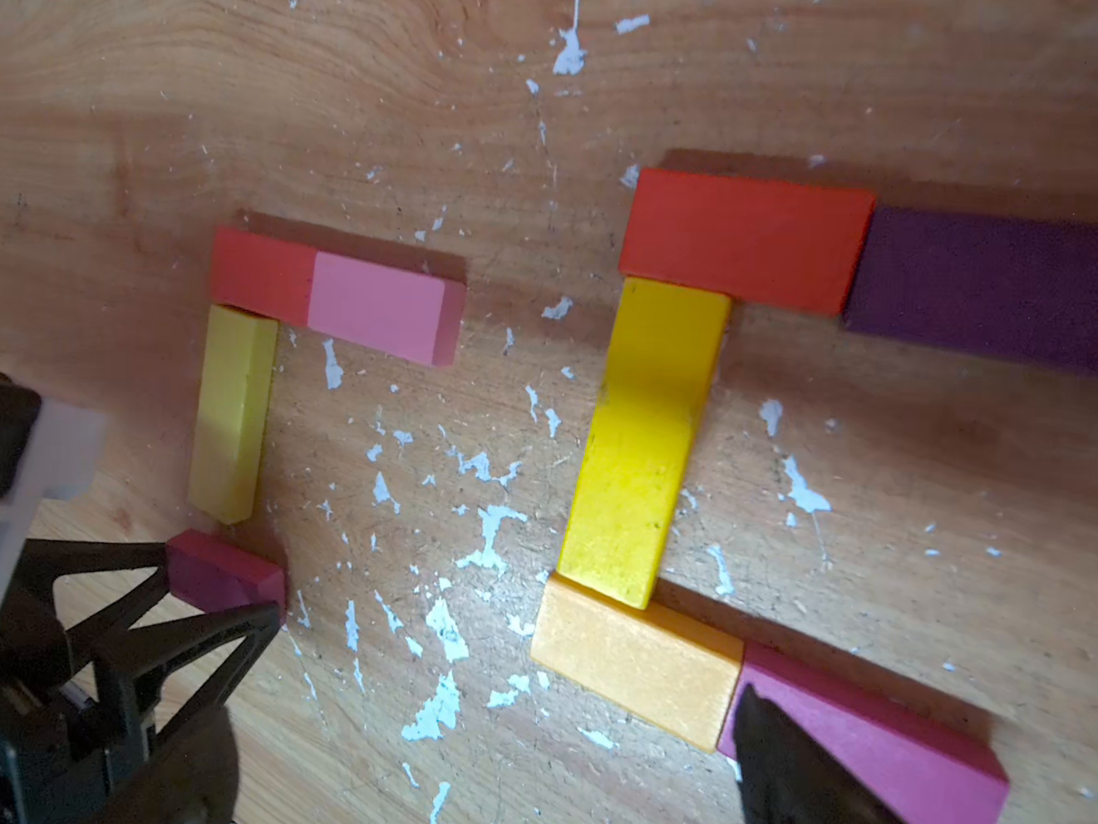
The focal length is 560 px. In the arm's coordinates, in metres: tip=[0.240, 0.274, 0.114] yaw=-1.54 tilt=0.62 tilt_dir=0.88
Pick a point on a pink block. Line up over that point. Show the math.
Pink block: pixel (384, 308)
Going straight down, the gripper lands at: (623, 574)
Gap right in the picture ≈ -0.090 m
Gap up in the picture ≈ 0.079 m
Picture right, in the arm's axes = (cos(yaw), sin(yaw)) = (cos(-1.54), sin(-1.54)) = (0.031, -1.000)
Picture up, in the arm's axes = (-sin(yaw), cos(yaw)) = (1.000, 0.031)
Move = gap right × picture right + gap up × picture up = -0.090 × (0.031, -1.000) + 0.079 × (1.000, 0.031) = (0.076, 0.092) m
Target = tip + move = (0.240, 0.274) + (0.076, 0.092) = (0.316, 0.366) m
Length of the move = √(0.076² + 0.092²) = 0.119 m
Lined up to begin with (within 0.02 m)? 0.119 ≥ 0.02, so no
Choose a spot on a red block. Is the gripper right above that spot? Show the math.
Red block: pixel (258, 271)
Going straight down, the gripper lands at: (623, 574)
Gap right in the picture ≈ -0.154 m
Gap up in the picture ≈ 0.096 m
Picture right, in the arm's axes = (cos(yaw), sin(yaw)) = (cos(-1.54), sin(-1.54)) = (0.031, -1.000)
Picture up, in the arm's axes = (-sin(yaw), cos(yaw)) = (1.000, 0.031)
Move = gap right × picture right + gap up × picture up = -0.154 × (0.031, -1.000) + 0.096 × (1.000, 0.031) = (0.091, 0.157) m
Target = tip + move = (0.240, 0.274) + (0.091, 0.157) = (0.331, 0.431) m
Length of the move = √(0.091² + 0.157²) = 0.181 m
Lined up (within 0.02 m)? 0.181 ≥ 0.02, so no
